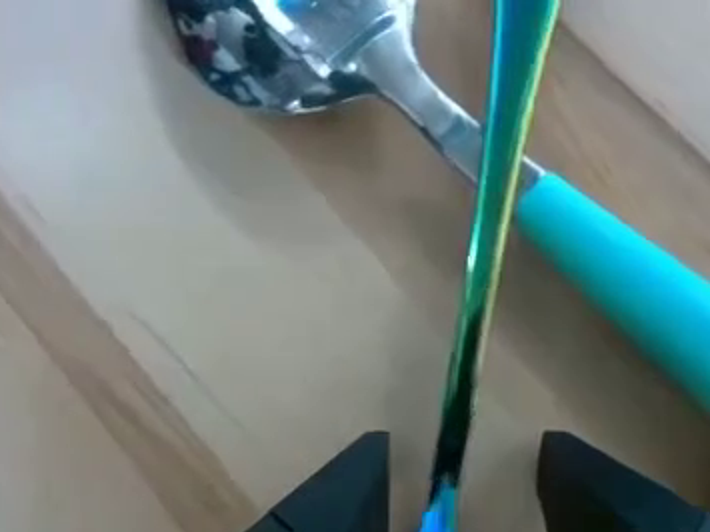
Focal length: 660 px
Q: Which side of the image should the iridescent spoon at pixel column 471, row 301 move toward to become horizontally centred?
A: Left.
Q: Say right or left: where are the gripper jaws relative to the teal-handled spoon at pixel column 643, row 301 in the photo?
A: Left.
